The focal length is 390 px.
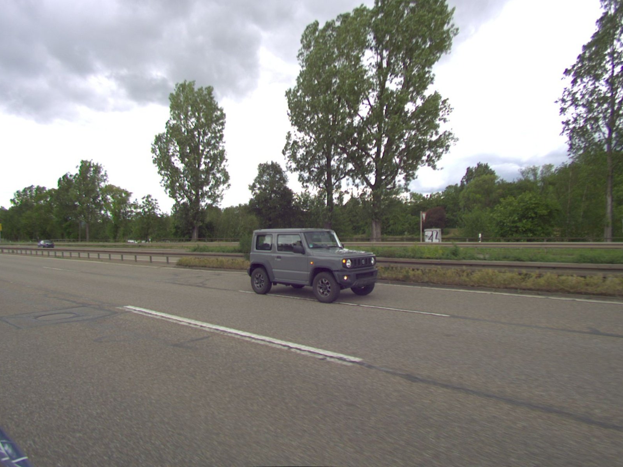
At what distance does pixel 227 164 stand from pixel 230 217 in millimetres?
8182

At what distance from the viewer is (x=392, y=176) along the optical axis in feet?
120

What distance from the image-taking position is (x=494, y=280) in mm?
10462

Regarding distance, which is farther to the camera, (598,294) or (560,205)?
(560,205)

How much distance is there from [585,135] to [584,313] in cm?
2609

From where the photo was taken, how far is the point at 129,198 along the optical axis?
77.4 metres

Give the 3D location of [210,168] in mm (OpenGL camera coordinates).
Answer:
(-15489, 9687, -59071)

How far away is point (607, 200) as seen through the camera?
28351mm

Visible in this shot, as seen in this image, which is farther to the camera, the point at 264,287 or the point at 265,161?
the point at 265,161

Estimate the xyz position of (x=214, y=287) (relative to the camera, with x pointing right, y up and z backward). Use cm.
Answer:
(-278, -149, -1102)

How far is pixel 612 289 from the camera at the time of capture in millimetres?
8739

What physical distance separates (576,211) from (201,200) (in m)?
45.5

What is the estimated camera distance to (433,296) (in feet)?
29.5

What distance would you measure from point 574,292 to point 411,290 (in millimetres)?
3566

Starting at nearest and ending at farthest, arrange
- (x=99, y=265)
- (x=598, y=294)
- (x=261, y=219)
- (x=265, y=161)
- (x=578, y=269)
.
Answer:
(x=598, y=294) < (x=578, y=269) < (x=99, y=265) < (x=265, y=161) < (x=261, y=219)

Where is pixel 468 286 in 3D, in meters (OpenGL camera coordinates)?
(4.11, -1.36, -10.40)

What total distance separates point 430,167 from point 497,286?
2690 cm

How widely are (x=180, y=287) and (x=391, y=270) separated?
6.34 meters

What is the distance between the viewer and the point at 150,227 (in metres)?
72.9

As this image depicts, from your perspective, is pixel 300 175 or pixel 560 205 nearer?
pixel 560 205

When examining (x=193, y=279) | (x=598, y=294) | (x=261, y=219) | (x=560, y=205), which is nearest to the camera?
(x=598, y=294)

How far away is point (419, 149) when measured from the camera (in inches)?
1380

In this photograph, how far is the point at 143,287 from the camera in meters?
10.9
